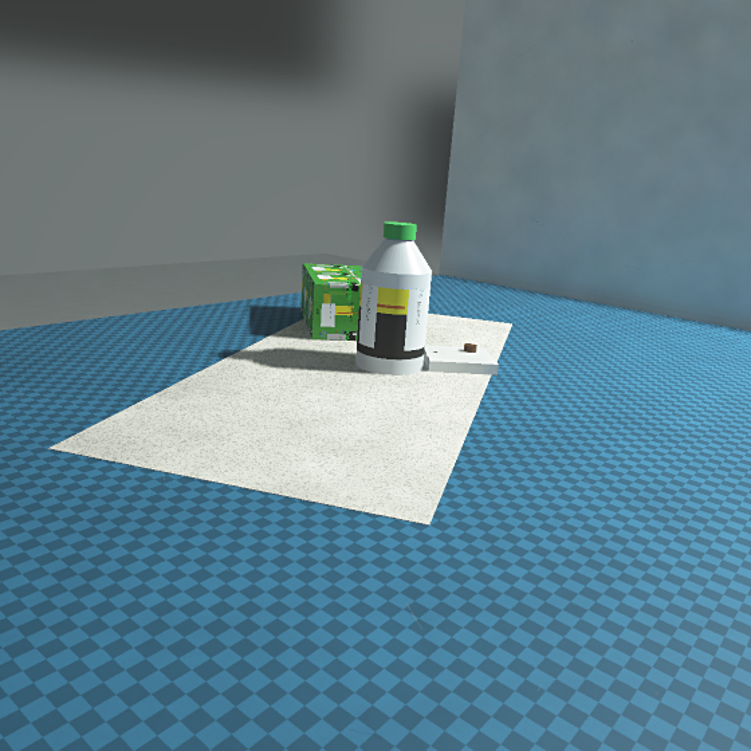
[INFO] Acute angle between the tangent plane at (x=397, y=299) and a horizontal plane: 90 deg
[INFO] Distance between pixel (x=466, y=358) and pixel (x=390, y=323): 9.2 centimetres
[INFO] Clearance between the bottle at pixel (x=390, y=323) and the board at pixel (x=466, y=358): 0.4 centimetres
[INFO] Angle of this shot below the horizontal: 17 deg
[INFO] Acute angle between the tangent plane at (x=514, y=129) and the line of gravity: 0 deg
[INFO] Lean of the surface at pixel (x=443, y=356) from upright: 89 deg
